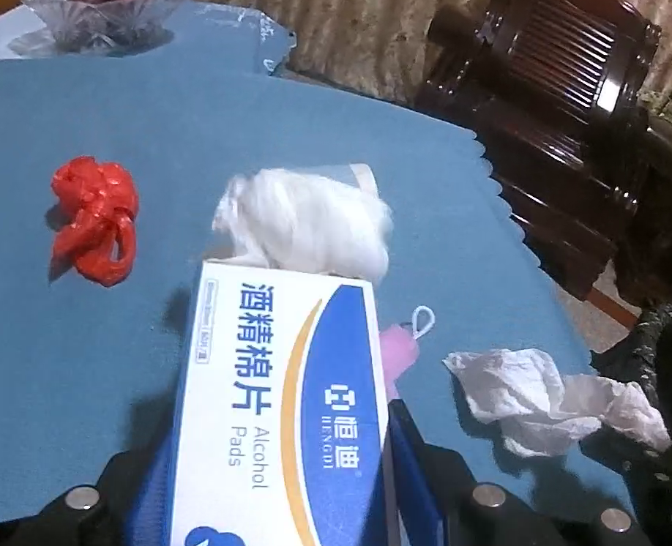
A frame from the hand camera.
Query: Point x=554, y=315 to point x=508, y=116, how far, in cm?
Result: 122.9
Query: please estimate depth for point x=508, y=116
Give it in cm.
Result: 136.2
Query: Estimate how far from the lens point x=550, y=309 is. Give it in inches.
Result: 13.7
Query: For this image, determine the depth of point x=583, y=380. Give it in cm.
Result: 20.9
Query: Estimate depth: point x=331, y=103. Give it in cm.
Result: 48.8
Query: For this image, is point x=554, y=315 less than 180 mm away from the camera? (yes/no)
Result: No
